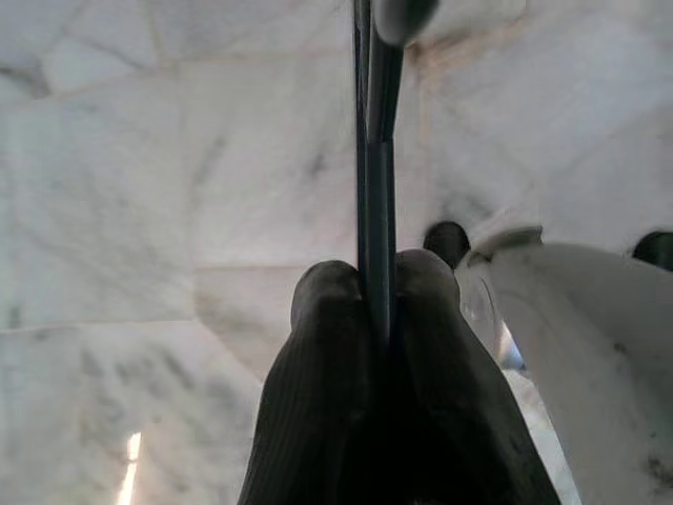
Find the depth of the point at <230, 211>. (Unit: meters) Answer in JSON. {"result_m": 0.662}
distance from camera to the marble floor at pixel <158, 158> (meters)? Answer in JSON. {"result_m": 0.667}
Quick one: depth of the point at <166, 342> (meters)? Answer in JSON. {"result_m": 0.702}
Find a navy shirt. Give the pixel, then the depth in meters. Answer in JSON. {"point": null, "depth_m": null}
